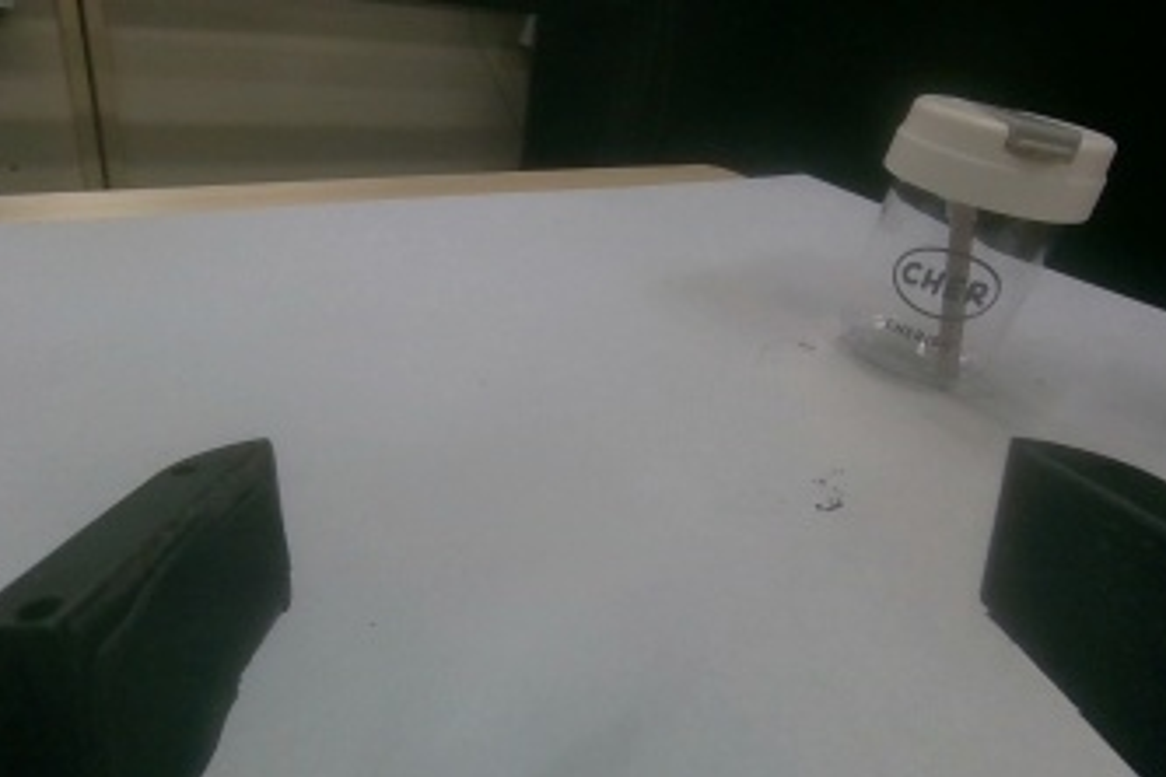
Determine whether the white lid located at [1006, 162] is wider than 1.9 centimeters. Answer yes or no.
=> Yes.
